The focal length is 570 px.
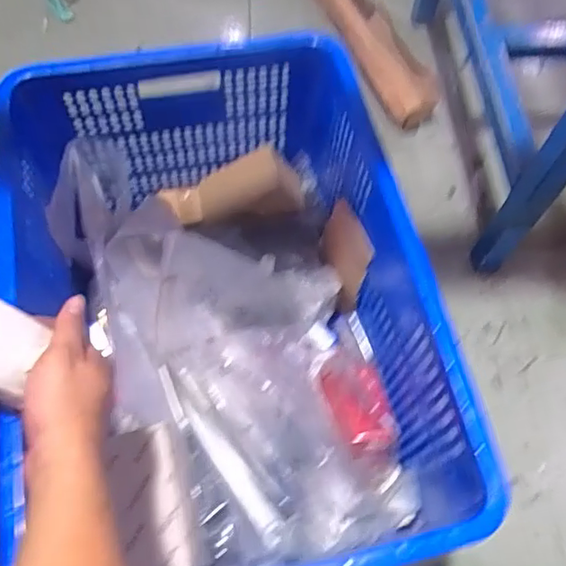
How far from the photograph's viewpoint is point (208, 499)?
683 mm

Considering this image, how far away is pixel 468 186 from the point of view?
1.031 m

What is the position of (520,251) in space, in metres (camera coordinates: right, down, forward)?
(0.400, -0.051, 0.947)

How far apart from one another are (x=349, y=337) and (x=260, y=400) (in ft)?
0.766

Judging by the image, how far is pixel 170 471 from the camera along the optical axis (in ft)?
1.969

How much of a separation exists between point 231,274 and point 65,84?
306mm

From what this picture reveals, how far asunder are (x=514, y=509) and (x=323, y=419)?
1.092ft

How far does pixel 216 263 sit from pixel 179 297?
6.7 cm

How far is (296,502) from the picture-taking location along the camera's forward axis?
0.652m

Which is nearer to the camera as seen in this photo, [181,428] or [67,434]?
[67,434]

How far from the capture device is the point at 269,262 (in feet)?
2.573

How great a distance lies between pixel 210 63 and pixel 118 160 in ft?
0.699

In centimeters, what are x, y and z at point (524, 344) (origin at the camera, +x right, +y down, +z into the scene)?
(38.5, 9.9, 89.3)

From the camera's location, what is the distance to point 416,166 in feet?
3.423

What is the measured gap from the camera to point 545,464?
82.5 cm

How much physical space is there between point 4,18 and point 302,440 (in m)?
1.265

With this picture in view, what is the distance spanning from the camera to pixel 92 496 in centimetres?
35.6

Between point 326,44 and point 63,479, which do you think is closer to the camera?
point 63,479

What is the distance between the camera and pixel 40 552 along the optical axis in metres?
0.328

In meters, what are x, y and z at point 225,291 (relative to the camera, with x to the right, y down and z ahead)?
(-0.073, 0.013, 0.749)
